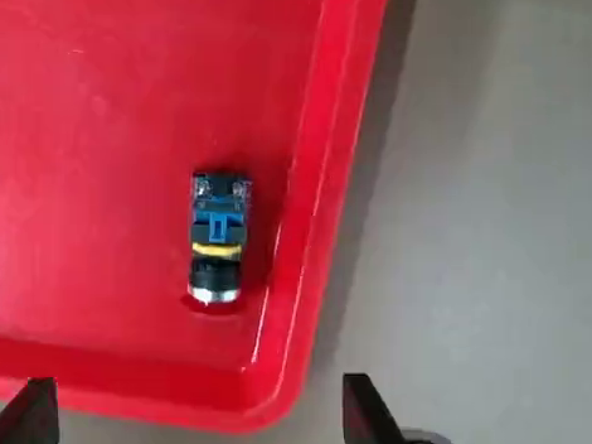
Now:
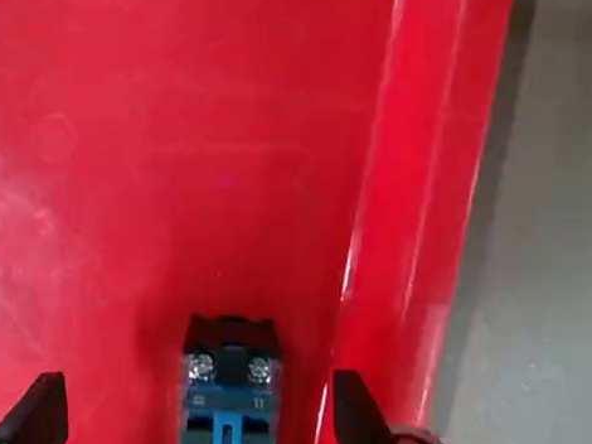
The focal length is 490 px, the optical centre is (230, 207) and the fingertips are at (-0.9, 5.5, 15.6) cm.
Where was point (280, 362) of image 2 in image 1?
[250, 185]
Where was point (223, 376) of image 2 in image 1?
[216, 192]
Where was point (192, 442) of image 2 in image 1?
[197, 231]
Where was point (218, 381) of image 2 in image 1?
[213, 194]
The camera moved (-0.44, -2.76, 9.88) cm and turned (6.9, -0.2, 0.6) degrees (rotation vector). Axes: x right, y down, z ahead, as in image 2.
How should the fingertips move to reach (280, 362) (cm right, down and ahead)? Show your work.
Match in image 1: (250, 185)
Lens distortion: small
Without the rotation = (250, 185) rotated by (-6.9, 0.2, -0.6) degrees = (252, 244)
Parallax in y = 244 − 362 = -118 px
Pixels from centre = 244 − 207 = 37 px
Depth = (focal length × move down − pixels from centre × move ahead) ÷ parallax = (490 × (-2.76) − 37 × 9.88) ÷ (-118) = (-1352.4 − 365.56) ÷ (-118) = -1717.96 ÷ (-118) = 14.6 cm
Right of the camera = (x − centre x) × depth ÷ focal length = (280 − 230) × 14.6 ÷ 490 = 1.5 cm
Down from the camera = (y − centre y) × depth ÷ focal length = (362 − 207) × 14.6 ÷ 490 = 4.6 cm
From the fingertips = (right, down, depth) − fingertips = (1.5, 4.6, 14.6) − (-0.9, 5.5, 15.6) = (2.4, -0.9, -1.0) cm
Is that point where the fingertips would close? maybe
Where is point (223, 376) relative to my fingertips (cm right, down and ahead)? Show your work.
Match in image 1: (216, 192)
Lens distortion: small
Without the rotation = (216, 192) rotated by (-6.9, 0.2, -0.6) degrees = (218, 251)
Parallax in y = 251 − 376 = -125 px
Pixels from centre = 251 − 207 = 44 px
Depth = (focal length × move down − pixels from centre × move ahead) ÷ parallax = (490 × (-2.76) − 44 × 9.88) ÷ (-125) = (-1352.4 − 434.72) ÷ (-125) = -1787.12 ÷ (-125) = 14.3 cm
Right of the camera = (x − centre x) × depth ÷ focal length = (223 − 230) × 14.3 ÷ 490 = -0.2 cm
Down from the camera = (y − centre y) × depth ÷ focal length = (376 − 207) × 14.3 ÷ 490 = 4.9 cm
From the fingertips = (right, down, depth) − fingertips = (-0.2, 4.9, 14.3) − (-0.9, 5.5, 15.6) = (0.7, -0.6, -1.3) cm
Is that point where the fingertips would close? yes
